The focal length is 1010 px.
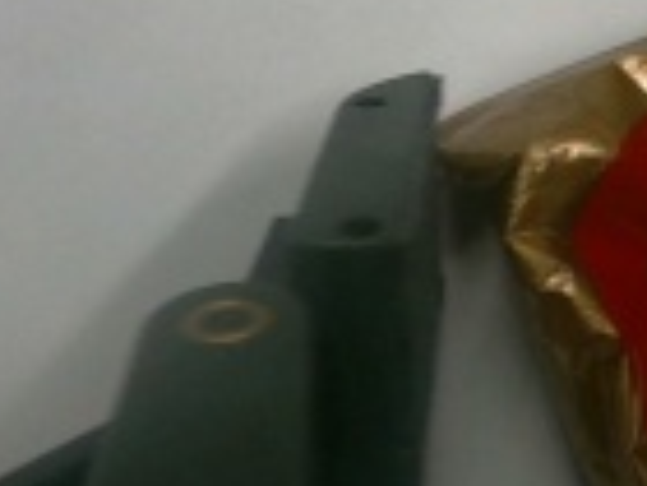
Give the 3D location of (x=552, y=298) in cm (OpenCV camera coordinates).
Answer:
(2.1, 0.5, 9.2)

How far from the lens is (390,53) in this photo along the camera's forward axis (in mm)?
118

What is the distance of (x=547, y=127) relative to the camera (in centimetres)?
9.6

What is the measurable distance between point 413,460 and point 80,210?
0.150 feet

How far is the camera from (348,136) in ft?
0.299

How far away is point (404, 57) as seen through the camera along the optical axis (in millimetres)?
118

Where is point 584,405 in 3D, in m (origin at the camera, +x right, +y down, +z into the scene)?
(0.024, 0.015, 0.091)

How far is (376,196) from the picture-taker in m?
0.082

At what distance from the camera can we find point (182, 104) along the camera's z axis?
0.366 ft

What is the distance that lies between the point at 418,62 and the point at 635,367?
47 millimetres

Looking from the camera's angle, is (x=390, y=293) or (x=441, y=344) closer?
(x=390, y=293)

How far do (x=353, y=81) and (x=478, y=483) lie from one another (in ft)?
0.153

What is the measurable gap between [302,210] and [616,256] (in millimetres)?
32

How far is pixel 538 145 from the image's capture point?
0.311ft

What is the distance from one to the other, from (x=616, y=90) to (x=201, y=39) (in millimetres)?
46

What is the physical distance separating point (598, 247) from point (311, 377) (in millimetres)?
37

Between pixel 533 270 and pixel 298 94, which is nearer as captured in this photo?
pixel 533 270

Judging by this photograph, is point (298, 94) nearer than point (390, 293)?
No

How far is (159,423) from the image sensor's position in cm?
6.6

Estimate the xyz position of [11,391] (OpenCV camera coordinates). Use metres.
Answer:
(-0.028, 0.013, 0.100)

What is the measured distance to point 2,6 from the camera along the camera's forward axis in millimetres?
112
